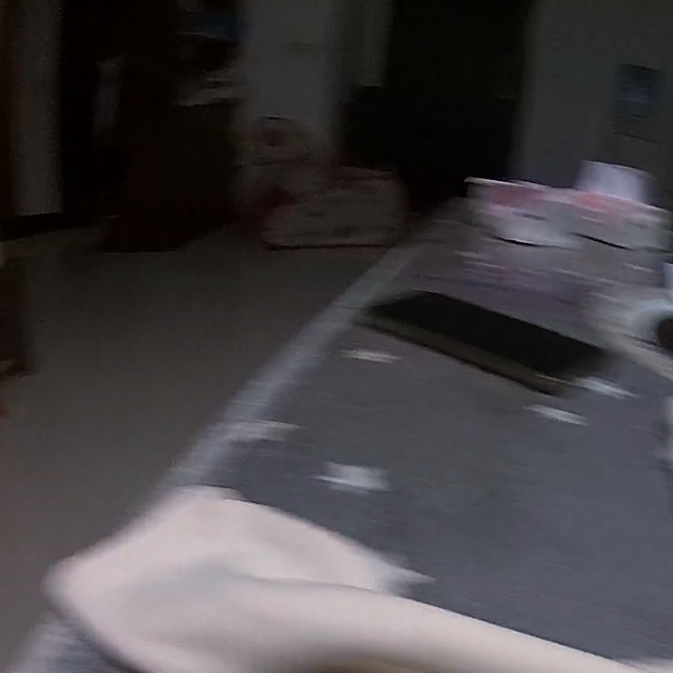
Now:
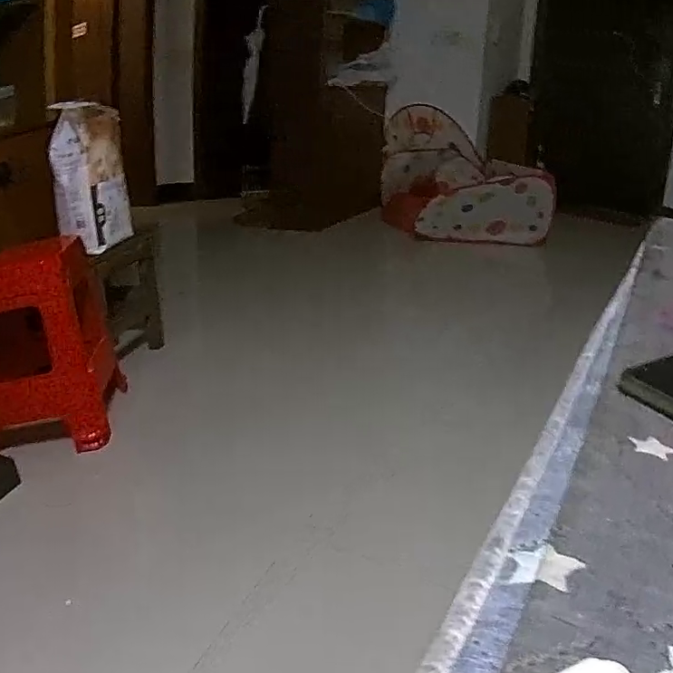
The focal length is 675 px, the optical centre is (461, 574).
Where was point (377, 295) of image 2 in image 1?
[231, 306]
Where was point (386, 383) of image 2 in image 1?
[240, 386]
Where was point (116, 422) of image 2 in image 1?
out of view
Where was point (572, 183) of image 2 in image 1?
[427, 183]
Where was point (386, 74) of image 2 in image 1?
[235, 90]
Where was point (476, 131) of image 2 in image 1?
[325, 139]
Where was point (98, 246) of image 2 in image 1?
out of view
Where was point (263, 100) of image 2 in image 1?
[118, 126]
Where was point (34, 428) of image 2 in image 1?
out of view
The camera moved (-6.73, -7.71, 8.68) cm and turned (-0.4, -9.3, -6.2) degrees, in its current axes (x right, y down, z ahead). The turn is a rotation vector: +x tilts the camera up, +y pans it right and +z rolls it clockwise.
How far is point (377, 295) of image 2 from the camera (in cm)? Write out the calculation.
Same point in image 1: (231, 306)
Lens distortion: too large to triangulate
Depth ≈ 239.2 cm
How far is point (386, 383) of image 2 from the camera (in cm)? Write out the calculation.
Same point in image 1: (240, 386)
Lens distortion: too large to triangulate
Depth ≈ 183.2 cm
